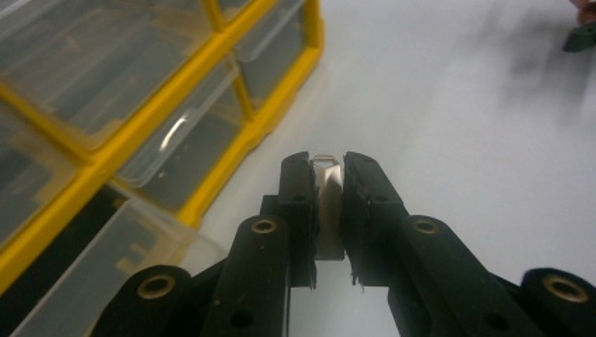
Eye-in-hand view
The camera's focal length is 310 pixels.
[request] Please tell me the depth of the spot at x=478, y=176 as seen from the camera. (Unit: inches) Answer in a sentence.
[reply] The distance from the camera to the spot at x=478, y=176 is 10.6 inches.
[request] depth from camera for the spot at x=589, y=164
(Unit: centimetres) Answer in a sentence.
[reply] From where the picture was taken, the spot at x=589, y=164 is about 26.4 centimetres away.
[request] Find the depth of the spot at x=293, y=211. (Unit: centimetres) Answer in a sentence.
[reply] Seen from the camera, the spot at x=293, y=211 lies at a depth of 7.8 centimetres.
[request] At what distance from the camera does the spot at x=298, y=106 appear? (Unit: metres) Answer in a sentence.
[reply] The spot at x=298, y=106 appears at a camera distance of 0.333 metres.
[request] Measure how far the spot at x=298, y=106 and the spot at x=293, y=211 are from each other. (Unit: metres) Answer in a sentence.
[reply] The spot at x=298, y=106 and the spot at x=293, y=211 are 0.266 metres apart.
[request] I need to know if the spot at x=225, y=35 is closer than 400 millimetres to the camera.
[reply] yes
